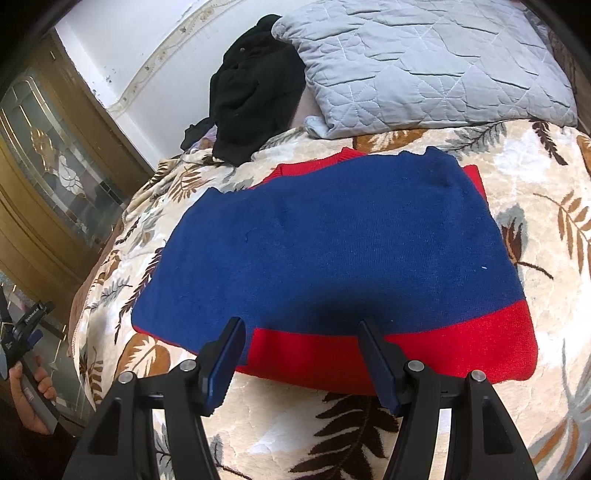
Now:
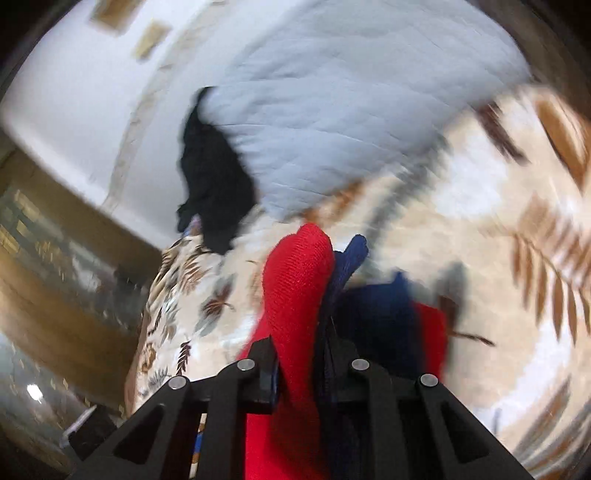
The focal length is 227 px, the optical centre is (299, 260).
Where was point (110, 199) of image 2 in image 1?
[119, 104]
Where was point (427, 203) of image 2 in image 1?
[487, 160]
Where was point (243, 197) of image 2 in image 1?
[282, 115]
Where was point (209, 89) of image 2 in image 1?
[277, 16]
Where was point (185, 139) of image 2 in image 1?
[231, 54]
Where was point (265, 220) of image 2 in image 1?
[302, 137]
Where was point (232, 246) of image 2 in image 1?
[250, 159]
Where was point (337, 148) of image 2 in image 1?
[415, 88]
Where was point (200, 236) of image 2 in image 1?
[209, 149]
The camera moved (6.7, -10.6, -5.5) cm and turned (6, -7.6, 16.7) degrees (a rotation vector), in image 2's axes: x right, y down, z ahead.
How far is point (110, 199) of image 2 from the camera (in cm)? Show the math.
Same point in image 1: (119, 104)
Lens distortion: too large to triangulate
Depth ≈ 101.8 cm
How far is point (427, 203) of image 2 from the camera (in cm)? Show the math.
Same point in image 1: (487, 160)
Lens distortion: too large to triangulate
Depth ≈ 22.9 cm
